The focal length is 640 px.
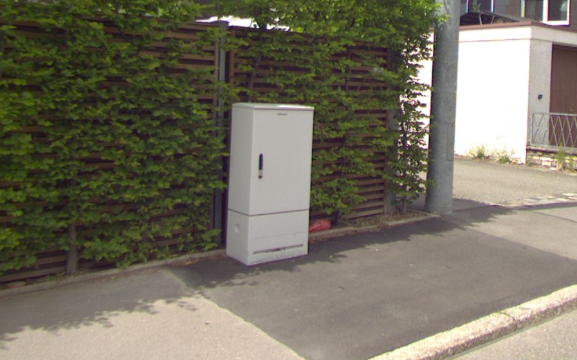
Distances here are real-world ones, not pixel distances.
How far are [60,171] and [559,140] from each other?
11241 millimetres

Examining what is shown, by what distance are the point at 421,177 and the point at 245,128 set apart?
2513mm

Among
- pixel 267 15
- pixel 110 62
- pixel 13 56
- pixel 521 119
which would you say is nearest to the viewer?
pixel 13 56

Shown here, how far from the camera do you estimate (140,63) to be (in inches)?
183

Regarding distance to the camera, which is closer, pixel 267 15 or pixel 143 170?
pixel 143 170

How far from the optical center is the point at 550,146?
1164cm

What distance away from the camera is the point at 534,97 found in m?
12.0

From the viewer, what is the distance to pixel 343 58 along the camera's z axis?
579 cm

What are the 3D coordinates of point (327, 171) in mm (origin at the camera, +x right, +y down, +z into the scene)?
(379, -78, 6124)

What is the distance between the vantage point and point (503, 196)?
8.35m

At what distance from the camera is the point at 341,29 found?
632cm

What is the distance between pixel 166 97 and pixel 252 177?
0.88 metres

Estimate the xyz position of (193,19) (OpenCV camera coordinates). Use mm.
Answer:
(-775, -1274, 5192)

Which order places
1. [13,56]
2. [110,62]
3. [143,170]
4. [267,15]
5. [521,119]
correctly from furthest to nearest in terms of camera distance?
[521,119]
[267,15]
[143,170]
[110,62]
[13,56]

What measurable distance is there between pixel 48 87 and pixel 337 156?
268 centimetres

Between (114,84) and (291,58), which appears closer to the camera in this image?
(114,84)

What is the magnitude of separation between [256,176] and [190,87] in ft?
2.75

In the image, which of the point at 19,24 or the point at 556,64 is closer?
the point at 19,24

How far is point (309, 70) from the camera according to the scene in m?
5.66

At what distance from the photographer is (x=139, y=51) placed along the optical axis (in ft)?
16.2

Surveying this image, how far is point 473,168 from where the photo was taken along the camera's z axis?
11303 millimetres

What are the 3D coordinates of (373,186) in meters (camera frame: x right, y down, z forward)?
(0.90, 0.06, 6.70)

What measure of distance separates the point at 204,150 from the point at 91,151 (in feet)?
3.10
